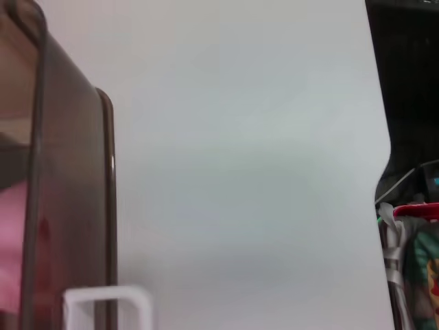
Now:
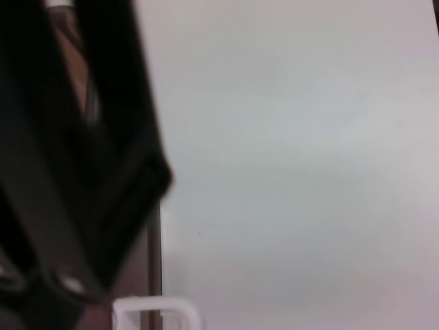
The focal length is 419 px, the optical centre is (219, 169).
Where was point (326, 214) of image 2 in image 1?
[263, 202]
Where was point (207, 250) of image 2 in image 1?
[148, 243]
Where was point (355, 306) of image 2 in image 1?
[291, 290]
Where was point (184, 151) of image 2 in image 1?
[123, 146]
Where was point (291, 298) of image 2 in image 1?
[229, 285]
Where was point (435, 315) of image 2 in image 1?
[367, 297]
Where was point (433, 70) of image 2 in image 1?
[361, 60]
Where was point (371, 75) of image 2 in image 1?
[302, 66]
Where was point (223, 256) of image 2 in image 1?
[164, 248]
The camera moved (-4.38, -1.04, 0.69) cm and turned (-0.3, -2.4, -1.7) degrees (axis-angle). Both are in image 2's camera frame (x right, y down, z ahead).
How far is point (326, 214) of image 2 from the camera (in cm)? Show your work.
In image 1: (263, 202)
Lens distortion: small
With the camera's turn undone = (263, 202) rotated by (0.3, 2.4, 1.7) degrees = (280, 202)
Disparity in x = 280 - 326 = -46 px
Pixels from centre = 280 - 219 = 61 px
Depth = (focal length × move right - pixels from centre × move ahead) / disparity = (419 × (-4.38) - 61 × 0.69) / (-46) = (-1835.22 - 42.09) / (-46) = -1877.31 / (-46) = 40.8 cm
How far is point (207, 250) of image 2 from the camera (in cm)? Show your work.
In image 1: (148, 243)
Lens distortion: small
With the camera's turn undone = (148, 243) rotated by (0.3, 2.4, 1.7) degrees = (164, 238)
Disparity in x = 164 - 207 = -43 px
Pixels from centre = 164 - 219 = -55 px
Depth = (focal length × move right - pixels from centre × move ahead) / disparity = (419 × (-4.38) - (-55) × 0.69) / (-43) = (-1835.22 - (-37.95)) / (-43) = -1797.27 / (-43) = 41.8 cm
